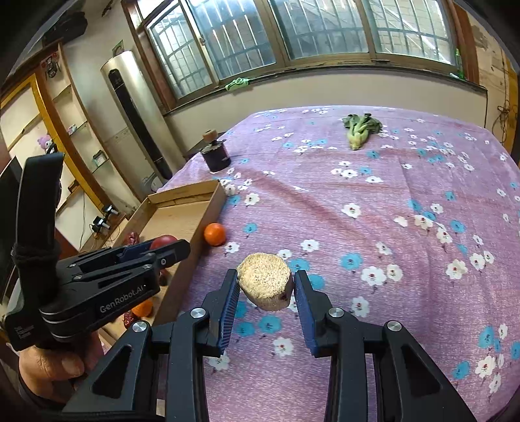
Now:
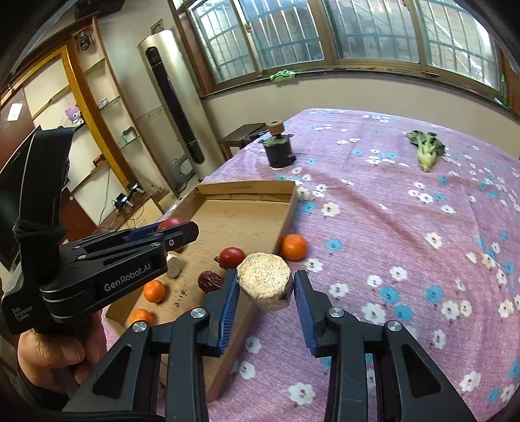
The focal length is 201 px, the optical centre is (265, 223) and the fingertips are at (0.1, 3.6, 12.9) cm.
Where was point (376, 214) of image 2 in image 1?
[292, 196]
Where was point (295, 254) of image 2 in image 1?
[214, 239]
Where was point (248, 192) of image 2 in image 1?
[186, 195]
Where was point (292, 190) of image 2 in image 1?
[215, 187]
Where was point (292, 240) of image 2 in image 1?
[211, 227]
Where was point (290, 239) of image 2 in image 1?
[210, 227]
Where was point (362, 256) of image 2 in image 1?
[274, 234]
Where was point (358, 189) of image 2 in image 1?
[278, 177]
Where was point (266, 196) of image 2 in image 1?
[201, 197]
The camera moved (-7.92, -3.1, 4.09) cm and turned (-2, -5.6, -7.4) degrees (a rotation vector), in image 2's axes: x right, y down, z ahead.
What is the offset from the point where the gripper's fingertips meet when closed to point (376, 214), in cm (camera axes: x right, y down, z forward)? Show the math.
Match in image 1: (292, 196)
Lens distortion: too large to triangulate
Estimated depth ~ 24.6 cm
Right of the camera ~ 15.3 cm
Down from the camera ~ -1.3 cm
Offset = (right, down, depth) - fingertips = (15.3, -1.3, 24.6) - (0.1, 3.6, 12.9) = (15.2, -4.9, 11.7) cm
If I closed now, would that point be between the fingertips? no
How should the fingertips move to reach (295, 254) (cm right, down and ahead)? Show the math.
Match in image 1: (214, 239)
Lens distortion: small
Without the rotation = (214, 239) rotated by (2, 5.6, 7.4) degrees = (233, 226)
Shift in x = 233 - 295 = -62 px
Pixels from centre = 233 - 265 = -32 px
Depth = (focal length * move right - pixels from centre * move ahead) / shift = (201 * (-7.92) - (-32) * 4.09) / (-62) = (-1591.92 - (-130.88)) / (-62) = -1461.04 / (-62) = 23.6 cm
Right of the camera = (x - centre x) * depth / focal length = (295 - 265) * 23.6 / 201 = 3.5 cm
Down from the camera = (y - centre y) * depth / focal length = (254 - 223) * 23.6 / 201 = 3.6 cm
Offset = (right, down, depth) - fingertips = (3.5, 3.6, 23.6) - (0.1, 3.6, 12.9) = (3.4, 0.0, 10.7) cm
If I closed now, would that point be between the fingertips? no
